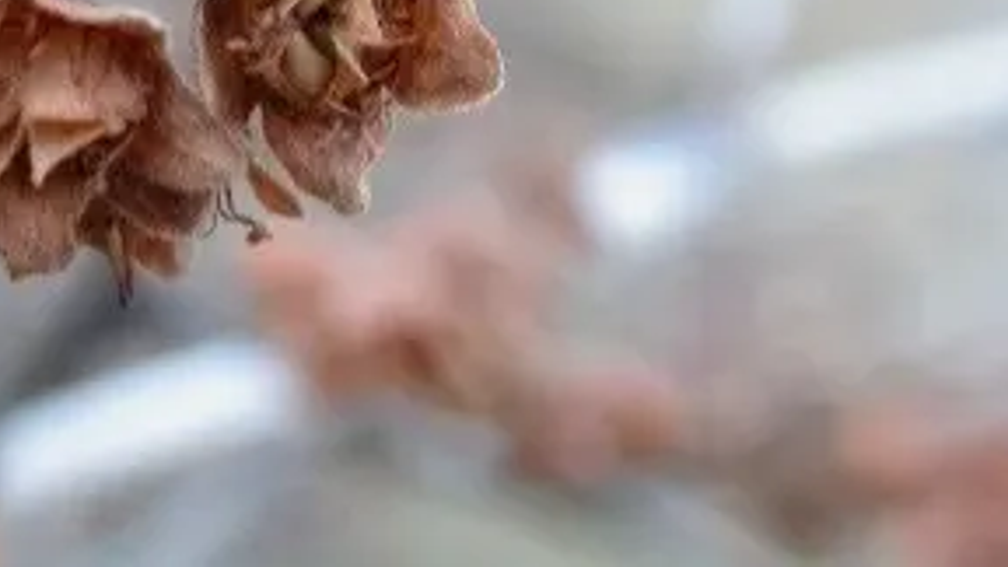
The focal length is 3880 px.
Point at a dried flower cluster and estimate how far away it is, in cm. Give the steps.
Location: (470, 334)
Edges: (271, 243), (691, 435)
Apparent size = √((691 - 271)² + (435 - 243)²) = 462 px
Physical size ≈ 2.1 cm
Depth = focal length × physical size / apparent size = 3880 × 2.1 / 462 = 17.6 cm
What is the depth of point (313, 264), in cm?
17.6
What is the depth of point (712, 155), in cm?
19.7
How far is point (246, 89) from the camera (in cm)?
9.4
